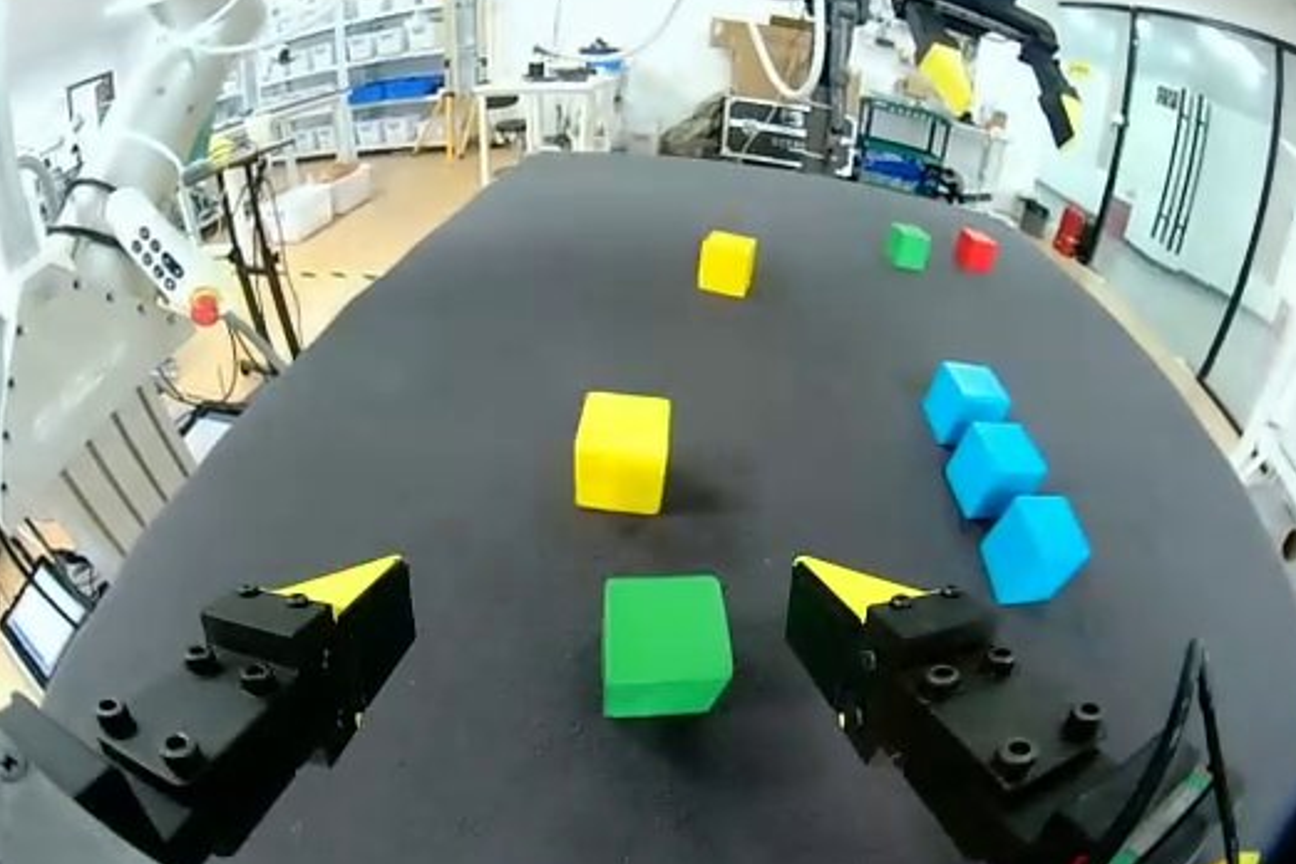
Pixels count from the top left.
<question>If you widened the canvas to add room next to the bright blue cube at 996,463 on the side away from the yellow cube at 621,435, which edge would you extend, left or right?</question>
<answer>Right</answer>
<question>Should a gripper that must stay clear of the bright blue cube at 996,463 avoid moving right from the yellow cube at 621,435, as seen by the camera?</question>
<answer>Yes</answer>
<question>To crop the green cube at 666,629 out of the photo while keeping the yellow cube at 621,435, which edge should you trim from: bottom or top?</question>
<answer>Bottom</answer>
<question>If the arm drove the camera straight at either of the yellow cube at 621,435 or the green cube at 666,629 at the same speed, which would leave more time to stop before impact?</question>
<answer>The yellow cube</answer>
